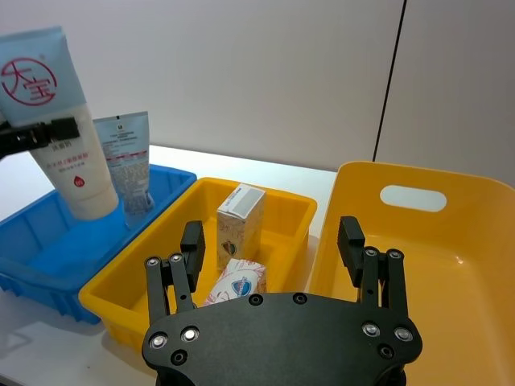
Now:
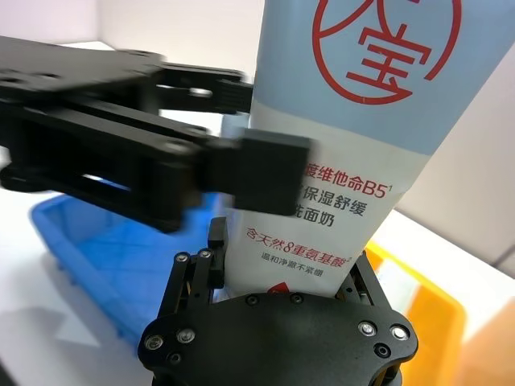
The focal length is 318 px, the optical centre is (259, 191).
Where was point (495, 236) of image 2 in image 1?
[346, 156]
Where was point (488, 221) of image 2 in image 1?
[336, 148]
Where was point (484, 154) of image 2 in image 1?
[307, 100]
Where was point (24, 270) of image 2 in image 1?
out of view
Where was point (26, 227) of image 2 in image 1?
out of view
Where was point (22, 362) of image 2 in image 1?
out of view
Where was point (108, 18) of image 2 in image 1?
out of view
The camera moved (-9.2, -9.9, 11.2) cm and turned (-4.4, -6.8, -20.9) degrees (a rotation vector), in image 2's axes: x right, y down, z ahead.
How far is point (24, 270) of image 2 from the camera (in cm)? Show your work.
Match in image 1: out of view, so can't triangulate
Depth by eye ≈ 30.4 cm
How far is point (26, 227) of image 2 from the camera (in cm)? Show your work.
Match in image 1: out of view, so can't triangulate
Depth by eye ≈ 33.8 cm
